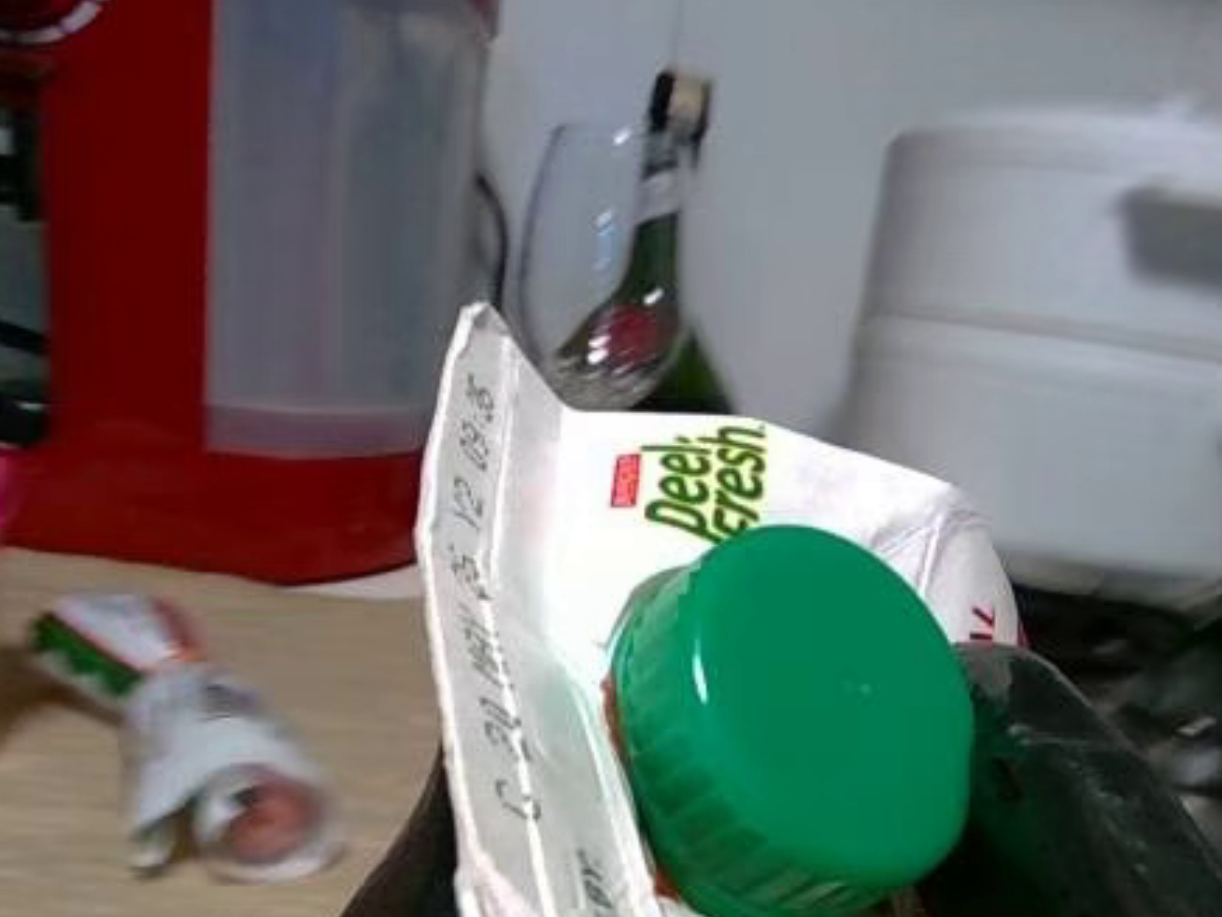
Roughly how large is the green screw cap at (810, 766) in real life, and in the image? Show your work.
True size ≈ 2.6 cm
Opposite edges: (704, 552), (878, 901)
Size in pixels = √((878 − 704)² + (901 − 552)²) = 390 px
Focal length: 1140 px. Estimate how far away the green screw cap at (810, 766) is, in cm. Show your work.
Depth = focal length × true size ÷ size in pixels = 1140 × 2.6 ÷ 390 = 7.6 cm
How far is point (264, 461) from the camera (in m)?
0.448
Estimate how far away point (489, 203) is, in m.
0.605
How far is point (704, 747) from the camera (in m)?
0.070
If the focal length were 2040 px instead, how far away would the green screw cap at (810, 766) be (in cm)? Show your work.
Depth = focal length × true size ÷ size in pixels = 2040 × 2.6 ÷ 390 = 13.6 cm
